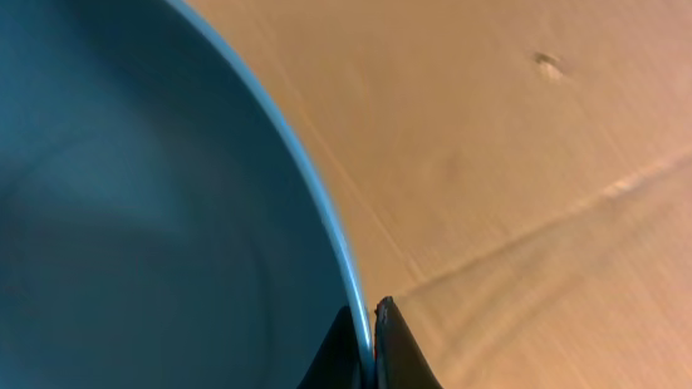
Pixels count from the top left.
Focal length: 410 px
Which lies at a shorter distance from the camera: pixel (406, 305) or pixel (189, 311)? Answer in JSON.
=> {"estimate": "pixel (189, 311)"}
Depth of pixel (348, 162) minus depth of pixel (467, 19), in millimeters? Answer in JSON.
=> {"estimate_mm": 77}
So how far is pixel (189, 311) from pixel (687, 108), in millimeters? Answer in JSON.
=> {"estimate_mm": 340}
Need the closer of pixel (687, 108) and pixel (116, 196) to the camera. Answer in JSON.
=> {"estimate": "pixel (116, 196)"}
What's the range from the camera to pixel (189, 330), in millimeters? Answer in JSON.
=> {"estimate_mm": 144}
